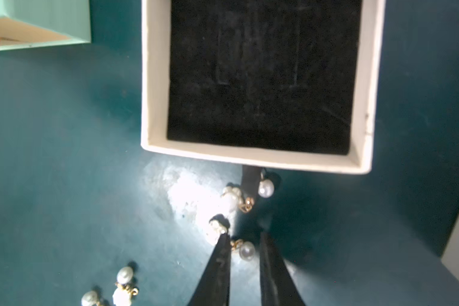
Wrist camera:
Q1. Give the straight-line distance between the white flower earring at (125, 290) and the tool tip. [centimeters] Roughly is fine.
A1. Around 8 centimeters, I'd say.

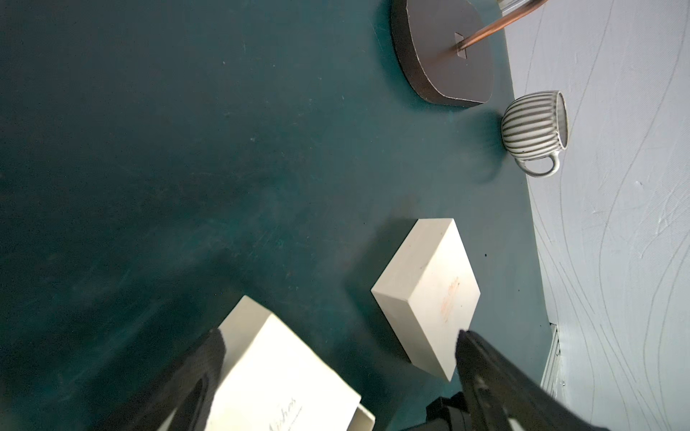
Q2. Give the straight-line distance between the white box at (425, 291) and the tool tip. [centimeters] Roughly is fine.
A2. Around 10 centimeters, I'd say.

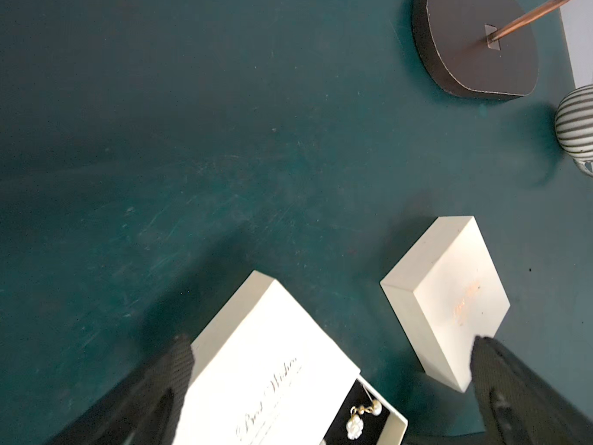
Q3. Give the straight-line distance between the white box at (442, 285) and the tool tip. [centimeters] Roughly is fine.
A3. Around 14 centimeters, I'd say.

